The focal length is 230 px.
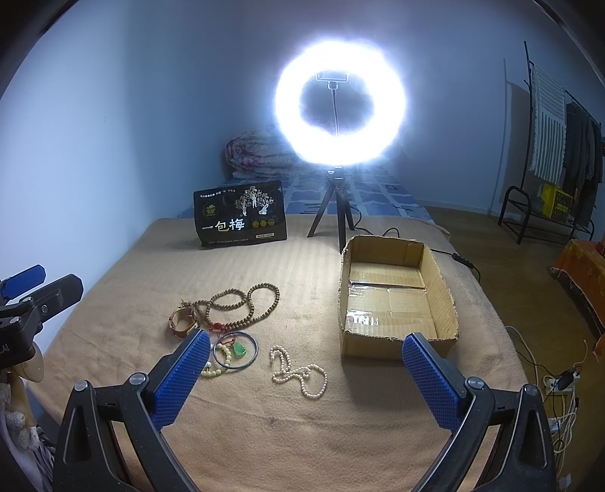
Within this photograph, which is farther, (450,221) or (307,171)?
(450,221)

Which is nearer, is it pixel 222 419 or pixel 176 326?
pixel 222 419

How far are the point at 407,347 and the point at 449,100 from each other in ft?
6.782

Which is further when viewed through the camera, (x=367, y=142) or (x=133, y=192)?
(x=133, y=192)

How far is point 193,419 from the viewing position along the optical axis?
0.231 metres

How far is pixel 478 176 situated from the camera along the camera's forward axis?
153.5 centimetres

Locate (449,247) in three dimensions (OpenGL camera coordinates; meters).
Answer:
(0.414, 0.045, -0.575)

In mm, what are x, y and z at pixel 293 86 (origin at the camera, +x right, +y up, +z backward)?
(-25, 384, -399)

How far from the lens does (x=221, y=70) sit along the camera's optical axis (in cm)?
98.0

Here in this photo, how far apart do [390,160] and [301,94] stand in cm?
146.6

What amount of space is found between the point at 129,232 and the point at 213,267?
0.401m

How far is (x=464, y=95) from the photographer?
1.163 metres

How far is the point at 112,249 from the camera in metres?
0.539

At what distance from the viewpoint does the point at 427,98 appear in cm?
128.3

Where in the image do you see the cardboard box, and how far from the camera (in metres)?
[397, 295], 0.411 metres

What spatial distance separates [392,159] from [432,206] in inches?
21.94

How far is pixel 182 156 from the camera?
849mm

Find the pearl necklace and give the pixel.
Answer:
(298, 372)

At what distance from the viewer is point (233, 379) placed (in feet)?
0.939
